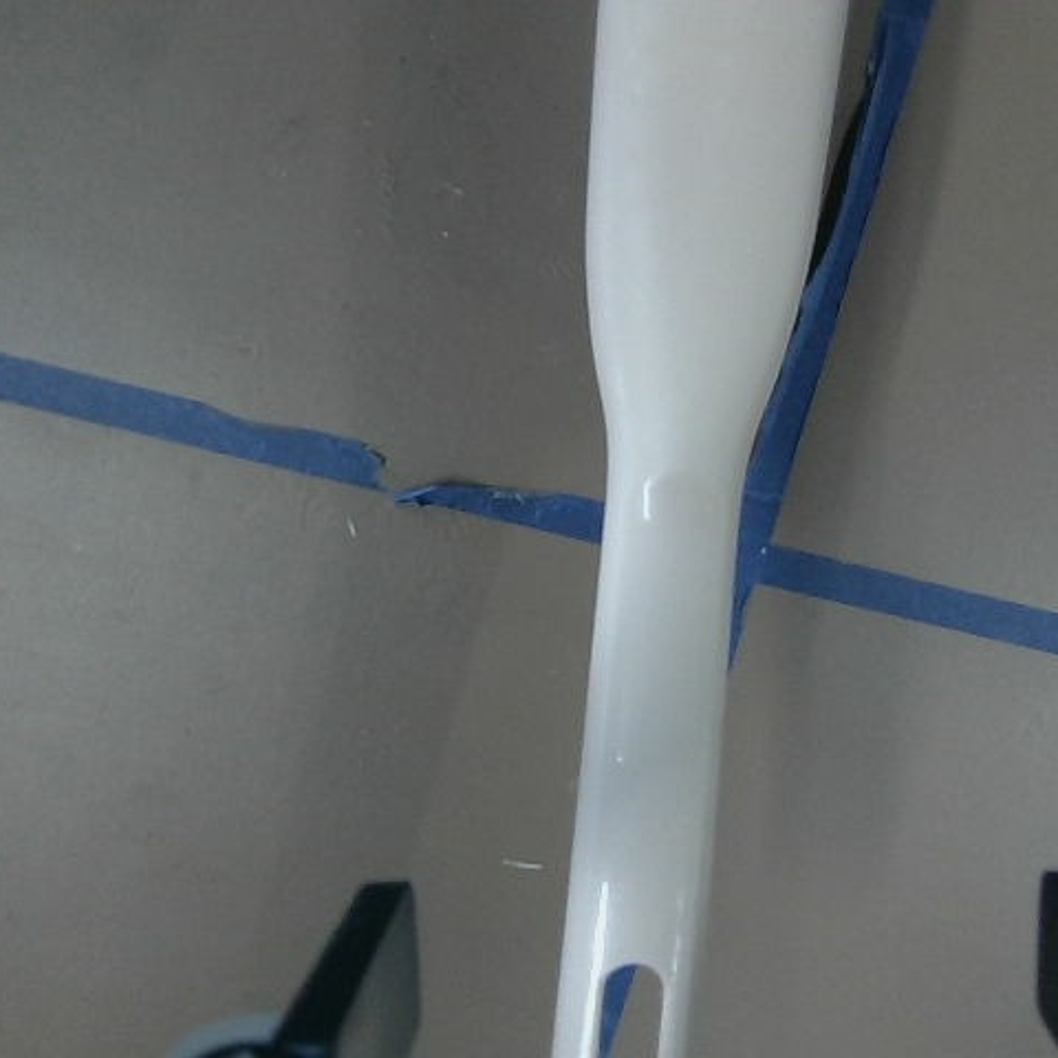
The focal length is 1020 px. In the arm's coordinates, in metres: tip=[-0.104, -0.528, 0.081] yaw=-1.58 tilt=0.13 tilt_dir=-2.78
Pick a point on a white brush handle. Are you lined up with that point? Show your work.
White brush handle: at (713, 89)
Spot straight below the gripper: (720, 891)
Offset right in the image ≈ 0.002 m
Offset up in the image ≈ 0.124 m
Image right, in the arm's axes = (cos(yaw), sin(yaw)) = (cos(-1.58), sin(-1.58)) = (-0.009, -1.000)
Image up, in the arm's axes = (-sin(yaw), cos(yaw)) = (1.000, -0.009)
Move = offset right × image right + offset up × image up = 0.002 × (-0.009, -1.000) + 0.124 × (1.000, -0.009) = (0.124, -0.003) m
Goal = tip + move = (-0.104, -0.528) + (0.124, -0.003) = (0.020, -0.531) m
Distance to move = √(0.124² + (-0.003)²) = 0.124 m
Lined up (within 0.02 m)? 0.124 ≥ 0.02, so no
